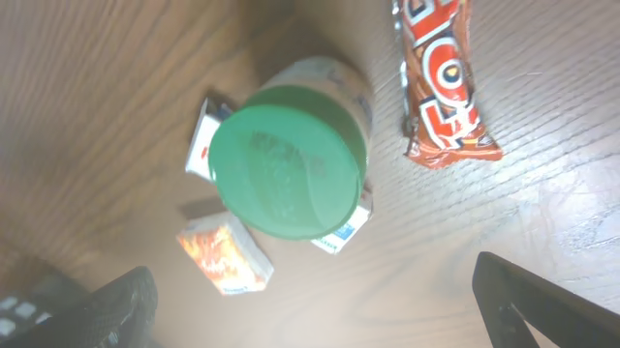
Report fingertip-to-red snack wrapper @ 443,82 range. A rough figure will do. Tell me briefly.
107 mm from the fingertips.
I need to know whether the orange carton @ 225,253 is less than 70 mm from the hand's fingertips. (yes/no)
No
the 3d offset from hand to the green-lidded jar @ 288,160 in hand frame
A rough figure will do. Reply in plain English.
Roughly 7 mm to the left, 26 mm up and 39 mm forward.
